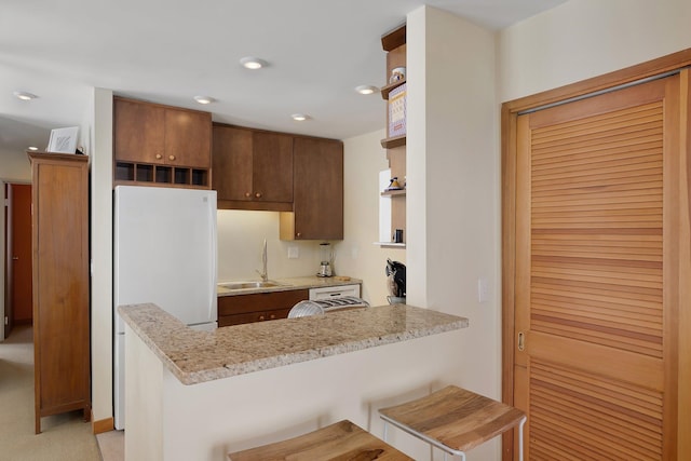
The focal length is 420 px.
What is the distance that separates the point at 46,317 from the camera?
119 inches

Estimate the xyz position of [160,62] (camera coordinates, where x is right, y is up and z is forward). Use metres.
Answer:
(-1.09, 0.99, 2.49)

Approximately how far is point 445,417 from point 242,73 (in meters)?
2.28

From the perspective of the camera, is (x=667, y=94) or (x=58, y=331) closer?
(x=667, y=94)

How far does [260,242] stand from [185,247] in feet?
4.53

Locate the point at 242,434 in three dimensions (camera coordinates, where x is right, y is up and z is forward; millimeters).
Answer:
(-304, -602, 1250)

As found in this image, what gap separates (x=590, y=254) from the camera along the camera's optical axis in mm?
1818

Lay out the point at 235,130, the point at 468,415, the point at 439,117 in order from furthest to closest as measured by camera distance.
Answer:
the point at 235,130
the point at 439,117
the point at 468,415

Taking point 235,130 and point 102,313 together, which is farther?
point 235,130

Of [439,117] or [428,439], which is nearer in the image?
[428,439]

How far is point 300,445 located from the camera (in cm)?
120

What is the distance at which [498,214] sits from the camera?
6.95 ft

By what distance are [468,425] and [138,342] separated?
1.17 m

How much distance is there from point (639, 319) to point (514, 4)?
4.66ft

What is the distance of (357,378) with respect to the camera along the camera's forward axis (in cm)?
148

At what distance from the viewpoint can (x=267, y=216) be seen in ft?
15.0

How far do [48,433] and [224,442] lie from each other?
2.68 meters

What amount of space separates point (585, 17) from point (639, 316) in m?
1.25

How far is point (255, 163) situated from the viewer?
4113 millimetres

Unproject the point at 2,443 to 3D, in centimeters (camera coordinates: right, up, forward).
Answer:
(-233, -144, 288)

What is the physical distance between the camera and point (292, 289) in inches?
157

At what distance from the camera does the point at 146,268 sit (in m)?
3.01

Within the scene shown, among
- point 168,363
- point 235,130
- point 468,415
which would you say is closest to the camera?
point 168,363
